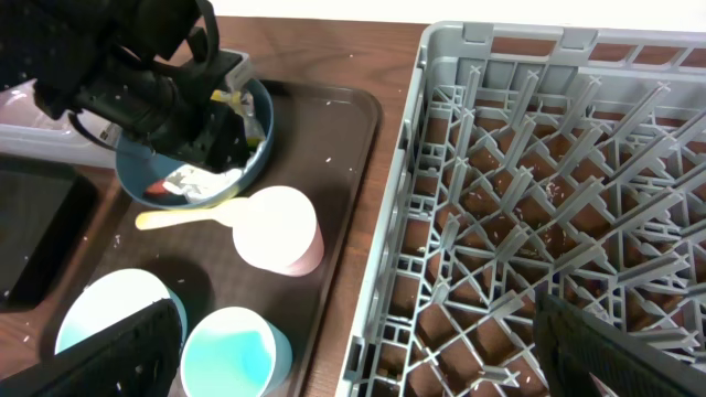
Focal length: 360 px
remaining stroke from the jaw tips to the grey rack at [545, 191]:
0.268 m
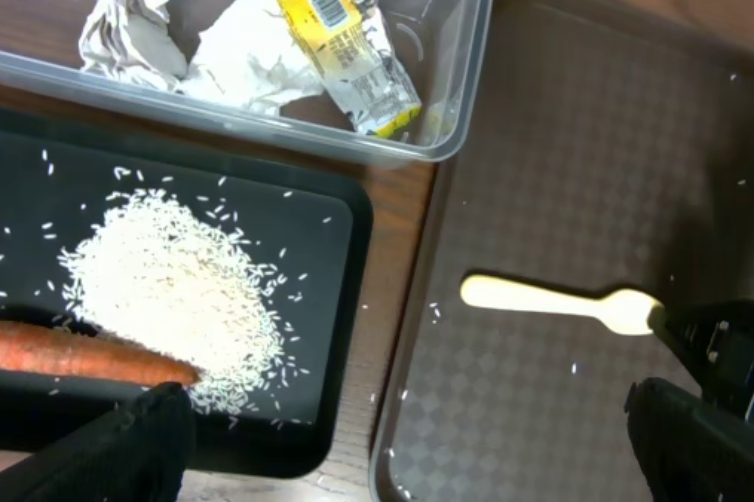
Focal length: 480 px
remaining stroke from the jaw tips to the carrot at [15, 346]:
0.152 m
